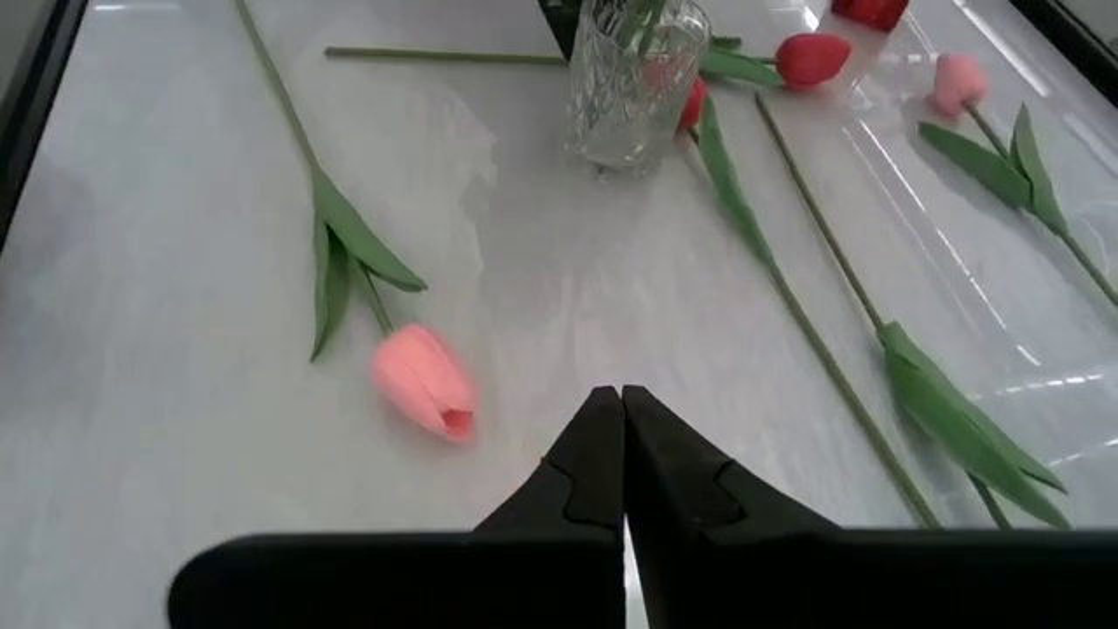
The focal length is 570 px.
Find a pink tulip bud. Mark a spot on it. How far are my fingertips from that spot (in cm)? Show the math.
Where the fingertips would meet: at (622, 415), depth ~ 10.9 cm
Pink tulip bud: at (421, 380), depth ~ 21.5 cm
Forward = object depth - fingertip depth = 21.5 - 10.9 = 10.6 cm
Right of the fingertips ~ -6.6 cm
Down from the fingertips ~ 0.5 cm
Distance = sqrt(forward**2 + right**2 + down**2) = sqrt(10.6**2 + (-6.6)**2 + 0.5**2) = 12.5 cm
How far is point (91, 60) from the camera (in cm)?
31.4
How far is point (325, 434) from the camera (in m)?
0.225
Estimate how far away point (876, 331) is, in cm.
29.5
